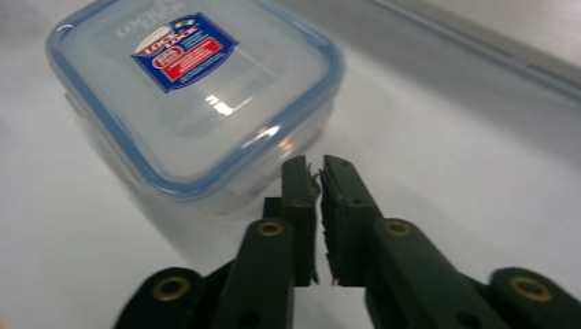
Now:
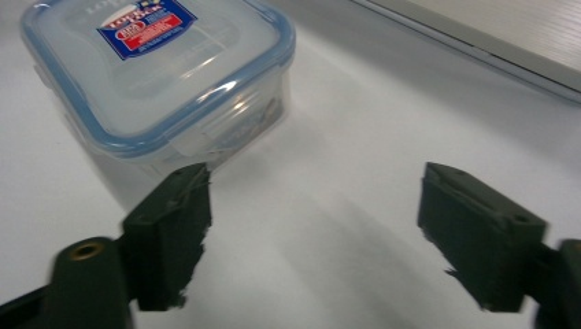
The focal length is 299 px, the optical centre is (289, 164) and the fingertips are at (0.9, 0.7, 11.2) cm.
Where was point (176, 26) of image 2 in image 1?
[216, 52]
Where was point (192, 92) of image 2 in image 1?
[244, 128]
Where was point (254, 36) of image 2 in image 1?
[302, 63]
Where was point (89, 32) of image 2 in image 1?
[124, 59]
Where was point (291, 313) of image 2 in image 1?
out of view
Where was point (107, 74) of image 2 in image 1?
[151, 109]
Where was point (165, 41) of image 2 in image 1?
[207, 70]
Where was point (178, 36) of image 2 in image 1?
[221, 64]
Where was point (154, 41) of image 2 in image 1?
[195, 70]
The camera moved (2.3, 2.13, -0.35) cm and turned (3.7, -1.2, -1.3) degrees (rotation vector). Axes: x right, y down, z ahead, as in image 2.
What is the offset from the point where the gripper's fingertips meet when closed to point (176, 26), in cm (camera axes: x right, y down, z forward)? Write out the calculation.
Same point in image 1: (216, 52)
Lens distortion: small
With the camera's turn undone = (216, 52) rotated by (-3.7, 1.2, 1.3) degrees = (226, 72)
Shift in x = 226 - 176 = 50 px
Pixels from centre = 226 - 289 = -63 px
Depth = (focal length * move right - pixels from centre * move ahead) / shift = (299 * 2.3 - (-63) * (-0.35)) / 50 = (687.7 - 22.05) / 50 = 665.65 / 50 = 13.3 cm
Right of the camera = (x - centre x) * depth / focal length = (176 - 289) * 13.3 / 299 = -5.0 cm
Down from the camera = (y - centre y) * depth / focal length = (26 - 164) * 13.3 / 299 = -6.1 cm
From the fingertips = (right, down, depth) - fingertips = (-5.0, -6.1, 13.3) - (0.9, 0.7, 11.2) = (-5.9, -6.8, 2.1) cm
If I closed now, would that point be between the fingertips? no
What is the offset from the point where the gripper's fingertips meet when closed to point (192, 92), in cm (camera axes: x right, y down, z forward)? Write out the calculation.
Same point in image 1: (244, 128)
Lens distortion: small
With the camera's turn undone = (244, 128) rotated by (-3.7, 1.2, 1.3) degrees = (251, 147)
Shift in x = 251 - 192 = 59 px
Pixels from centre = 251 - 289 = -38 px
Depth = (focal length * move right - pixels from centre * move ahead) / shift = (299 * 2.3 - (-38) * (-0.35)) / 59 = (687.7 - 13.3) / 59 = 674.4 / 59 = 11.4 cm
Right of the camera = (x - centre x) * depth / focal length = (192 - 289) * 11.4 / 299 = -3.7 cm
Down from the camera = (y - centre y) * depth / focal length = (92 - 164) * 11.4 / 299 = -2.7 cm
From the fingertips = (right, down, depth) - fingertips = (-3.7, -2.7, 11.4) - (0.9, 0.7, 11.2) = (-4.6, -3.4, 0.2) cm
If I closed now, would that point be between the fingertips? no
